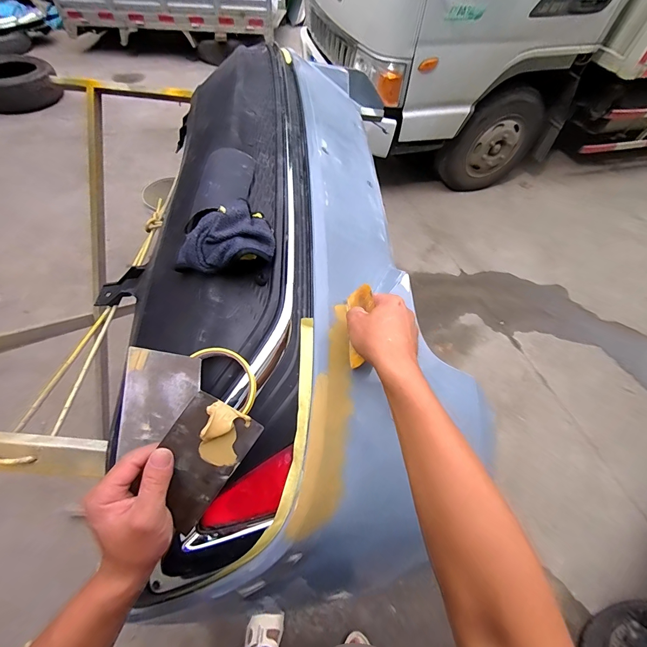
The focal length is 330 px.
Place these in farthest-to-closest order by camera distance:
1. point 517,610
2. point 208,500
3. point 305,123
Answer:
point 305,123 → point 208,500 → point 517,610

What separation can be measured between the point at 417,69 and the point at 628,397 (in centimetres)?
184.1

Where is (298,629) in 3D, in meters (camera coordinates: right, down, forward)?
(-0.078, 0.973, 1.038)

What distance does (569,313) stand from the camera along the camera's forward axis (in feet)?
6.00

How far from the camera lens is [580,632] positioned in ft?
3.51

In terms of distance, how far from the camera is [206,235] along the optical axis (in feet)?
1.26

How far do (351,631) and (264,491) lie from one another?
108.2 cm

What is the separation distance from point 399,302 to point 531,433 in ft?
4.53

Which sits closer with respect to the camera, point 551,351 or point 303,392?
point 303,392

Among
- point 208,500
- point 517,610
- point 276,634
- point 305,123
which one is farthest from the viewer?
point 276,634

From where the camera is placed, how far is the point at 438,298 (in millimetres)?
1738

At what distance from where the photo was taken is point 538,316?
1.80 metres

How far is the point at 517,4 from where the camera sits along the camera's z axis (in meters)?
1.52

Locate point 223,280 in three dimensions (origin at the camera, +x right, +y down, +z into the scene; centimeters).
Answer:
(-12.5, -5.4, 40.9)

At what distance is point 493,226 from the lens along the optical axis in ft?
7.34

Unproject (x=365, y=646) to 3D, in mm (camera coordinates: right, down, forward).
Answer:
(134, 1019, 1032)

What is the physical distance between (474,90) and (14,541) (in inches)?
113.14

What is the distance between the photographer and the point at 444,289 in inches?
70.80

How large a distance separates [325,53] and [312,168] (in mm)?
2173

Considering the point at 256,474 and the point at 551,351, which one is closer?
the point at 256,474

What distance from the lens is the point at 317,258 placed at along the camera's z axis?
448mm

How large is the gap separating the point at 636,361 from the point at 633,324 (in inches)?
7.97

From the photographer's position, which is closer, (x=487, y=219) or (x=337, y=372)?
(x=337, y=372)
